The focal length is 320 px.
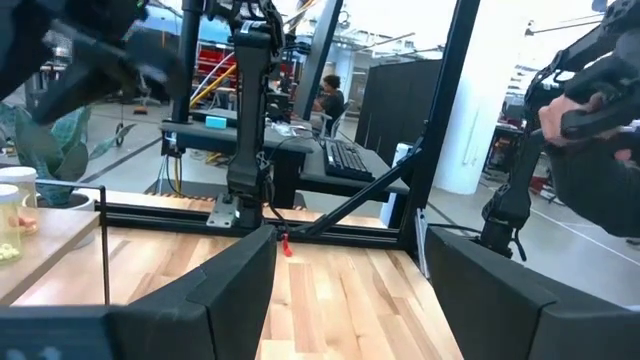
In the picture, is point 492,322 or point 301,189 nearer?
point 492,322

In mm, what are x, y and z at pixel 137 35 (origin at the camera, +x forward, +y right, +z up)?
(252, -146, 116)

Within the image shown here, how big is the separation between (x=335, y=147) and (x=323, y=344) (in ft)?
2.975

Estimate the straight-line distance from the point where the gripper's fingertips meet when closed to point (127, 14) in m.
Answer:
0.298

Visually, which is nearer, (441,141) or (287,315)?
(287,315)

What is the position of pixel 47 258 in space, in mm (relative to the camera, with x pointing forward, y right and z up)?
(280, -241, -66)

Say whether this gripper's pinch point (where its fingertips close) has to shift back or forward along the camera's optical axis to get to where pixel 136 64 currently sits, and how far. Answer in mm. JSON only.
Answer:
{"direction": "forward", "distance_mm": 148}

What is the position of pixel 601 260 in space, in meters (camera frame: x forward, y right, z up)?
(2.966, 2.580, -0.716)

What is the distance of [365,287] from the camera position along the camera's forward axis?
1.891 ft

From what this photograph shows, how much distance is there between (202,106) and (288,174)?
1.308ft

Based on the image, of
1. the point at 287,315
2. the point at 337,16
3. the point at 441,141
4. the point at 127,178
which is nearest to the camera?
the point at 287,315

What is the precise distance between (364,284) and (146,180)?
301.8 centimetres

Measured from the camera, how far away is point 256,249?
0.085 meters

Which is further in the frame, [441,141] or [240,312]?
[441,141]

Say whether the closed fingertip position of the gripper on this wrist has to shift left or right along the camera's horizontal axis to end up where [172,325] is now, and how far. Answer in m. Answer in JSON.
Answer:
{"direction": "left", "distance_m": 0.032}

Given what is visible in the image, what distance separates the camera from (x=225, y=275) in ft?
0.231

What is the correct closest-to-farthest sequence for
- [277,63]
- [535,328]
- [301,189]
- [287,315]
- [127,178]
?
[535,328], [287,315], [277,63], [301,189], [127,178]

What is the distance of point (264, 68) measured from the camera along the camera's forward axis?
0.557 meters

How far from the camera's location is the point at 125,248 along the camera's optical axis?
0.563 m

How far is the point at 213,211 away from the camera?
0.711 meters

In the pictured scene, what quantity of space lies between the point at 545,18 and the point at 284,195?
189.01 inches

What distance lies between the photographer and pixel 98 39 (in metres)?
0.259

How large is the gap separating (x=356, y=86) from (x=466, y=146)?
1.591 meters

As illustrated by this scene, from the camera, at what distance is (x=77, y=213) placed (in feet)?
1.181

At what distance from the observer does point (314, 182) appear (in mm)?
975

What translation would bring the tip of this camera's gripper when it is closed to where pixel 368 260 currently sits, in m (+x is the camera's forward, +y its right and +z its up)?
(0.560, 0.084, -0.141)

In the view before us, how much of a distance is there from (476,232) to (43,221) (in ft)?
2.850
